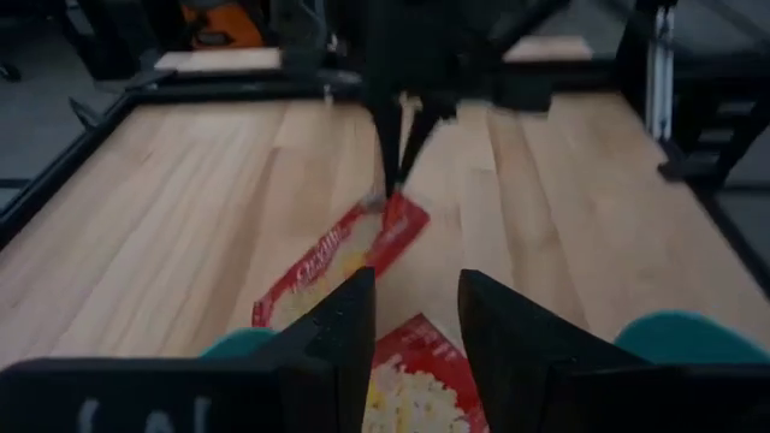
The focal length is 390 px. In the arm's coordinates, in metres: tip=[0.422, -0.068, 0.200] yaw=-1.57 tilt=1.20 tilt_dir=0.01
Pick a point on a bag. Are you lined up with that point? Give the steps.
Bag: at (409, 385)
Going straight down, the gripper lands: below the picture
Gap right in the picture ≈ -0.004 m
Gap up in the picture ≈ 0.022 m
Picture right, in the arm's axes = (cos(yaw), sin(yaw)) = (cos(-1.57), sin(-1.57)) = (0.001, -1.000)
Picture up, in the arm's axes = (-sin(yaw), cos(yaw)) = (1.000, 0.001)
Move = gap right · picture right + gap up · picture up = -0.004 · (0.001, -1.000) + 0.022 · (1.000, 0.001) = (0.022, 0.004) m
New position = tip + move = (0.422, -0.068) + (0.022, 0.004) = (0.444, -0.064) m
Length of the move = √(0.022² + 0.004²) = 0.022 m
Lined up (within 0.02 m)? 0.022 ≥ 0.02, so no
